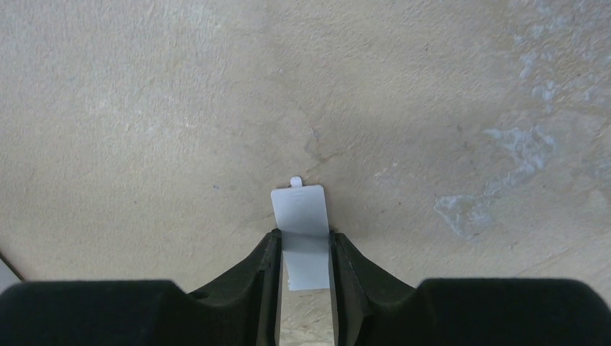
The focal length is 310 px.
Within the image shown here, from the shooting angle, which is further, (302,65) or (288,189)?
(288,189)

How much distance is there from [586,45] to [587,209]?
0.075m

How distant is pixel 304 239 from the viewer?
151 millimetres

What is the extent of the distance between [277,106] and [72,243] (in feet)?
0.444

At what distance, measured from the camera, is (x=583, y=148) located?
12.9cm

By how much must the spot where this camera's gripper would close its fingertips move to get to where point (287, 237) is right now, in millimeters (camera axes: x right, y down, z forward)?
(-10, 3, 3)

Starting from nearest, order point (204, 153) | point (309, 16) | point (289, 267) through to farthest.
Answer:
point (309, 16) → point (204, 153) → point (289, 267)

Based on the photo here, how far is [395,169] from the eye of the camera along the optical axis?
13.7 cm

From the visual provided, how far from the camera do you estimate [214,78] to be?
0.122 meters

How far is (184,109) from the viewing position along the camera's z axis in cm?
12.8

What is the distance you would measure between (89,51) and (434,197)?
0.506ft

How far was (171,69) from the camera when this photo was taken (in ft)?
0.396

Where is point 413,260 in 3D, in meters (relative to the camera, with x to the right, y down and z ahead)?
(0.052, 0.043, 0.161)

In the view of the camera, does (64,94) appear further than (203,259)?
No

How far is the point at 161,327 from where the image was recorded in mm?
32

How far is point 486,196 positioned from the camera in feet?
0.465

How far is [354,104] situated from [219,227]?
0.088m

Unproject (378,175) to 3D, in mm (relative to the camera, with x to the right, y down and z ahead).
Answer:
(30, -1, 139)

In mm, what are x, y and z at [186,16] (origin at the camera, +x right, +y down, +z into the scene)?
(-45, -58, 112)

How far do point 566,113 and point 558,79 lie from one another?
1.5 cm

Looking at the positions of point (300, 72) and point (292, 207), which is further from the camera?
point (292, 207)

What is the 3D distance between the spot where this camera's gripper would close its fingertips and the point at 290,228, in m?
0.008

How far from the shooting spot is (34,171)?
145 millimetres

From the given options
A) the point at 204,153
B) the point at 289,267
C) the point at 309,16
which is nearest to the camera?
the point at 309,16

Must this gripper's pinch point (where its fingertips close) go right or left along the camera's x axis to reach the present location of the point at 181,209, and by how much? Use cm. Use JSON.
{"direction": "left", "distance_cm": 6.1}

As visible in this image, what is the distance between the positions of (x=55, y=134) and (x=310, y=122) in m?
0.112

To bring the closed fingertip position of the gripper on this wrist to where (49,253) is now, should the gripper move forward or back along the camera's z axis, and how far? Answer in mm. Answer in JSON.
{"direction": "forward", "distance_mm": 20}
